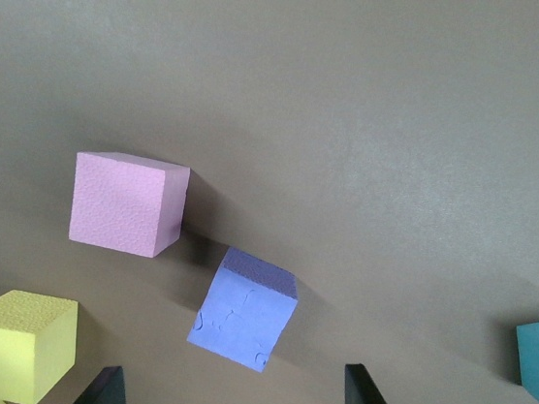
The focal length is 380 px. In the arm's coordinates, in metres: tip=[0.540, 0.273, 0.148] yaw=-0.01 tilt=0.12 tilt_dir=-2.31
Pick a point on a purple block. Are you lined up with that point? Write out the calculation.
Purple block: pixel (243, 309)
Spot straight below the gripper: (253, 293)
Gap right in the picture ≈ -0.006 m
Gap up in the picture ≈ -0.012 m
Picture right, in the arm's axes = (cos(yaw), sin(yaw)) = (cos(-0.01), sin(-0.01)) = (1.000, -0.010)
Picture up, in the arm's axes = (-sin(yaw), cos(yaw)) = (0.010, 1.000)
Move = gap right × picture right + gap up × picture up = -0.006 × (1.000, -0.010) + (-0.012) × (0.010, 1.000) = (-0.006, -0.012) m
Goal = tip + move = (0.540, 0.273) + (-0.006, -0.012) = (0.534, 0.261) m
Distance to move = √((-0.006)² + (-0.012)²) = 0.013 m
Lined up (within 0.02 m)? 0.013 < 0.02, so yes
